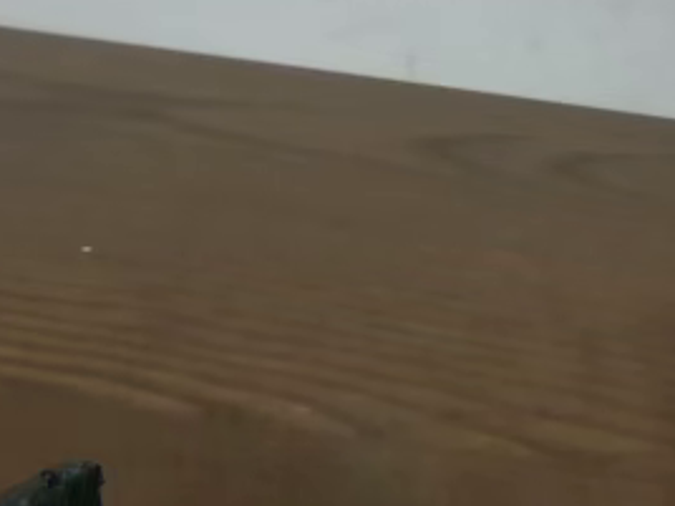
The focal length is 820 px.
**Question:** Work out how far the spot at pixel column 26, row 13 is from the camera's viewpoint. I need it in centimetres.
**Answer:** 62.6

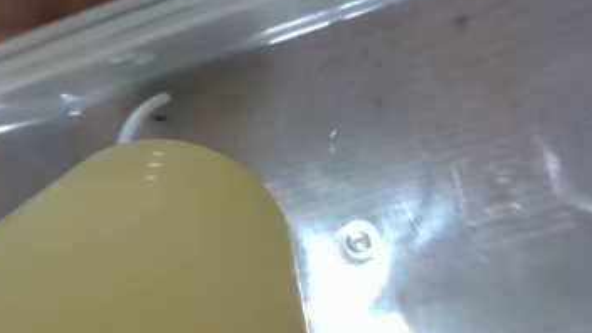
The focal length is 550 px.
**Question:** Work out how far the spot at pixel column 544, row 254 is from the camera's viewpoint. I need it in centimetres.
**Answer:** 20.2

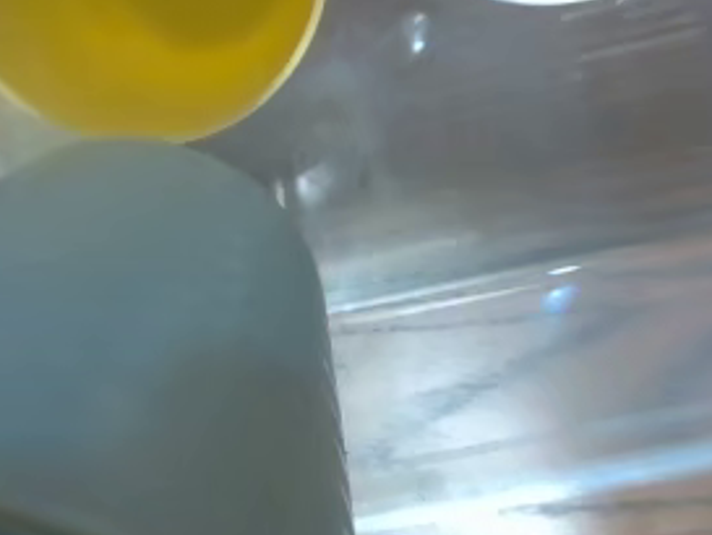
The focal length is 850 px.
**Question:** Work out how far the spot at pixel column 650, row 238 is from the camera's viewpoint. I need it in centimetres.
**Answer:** 26.4

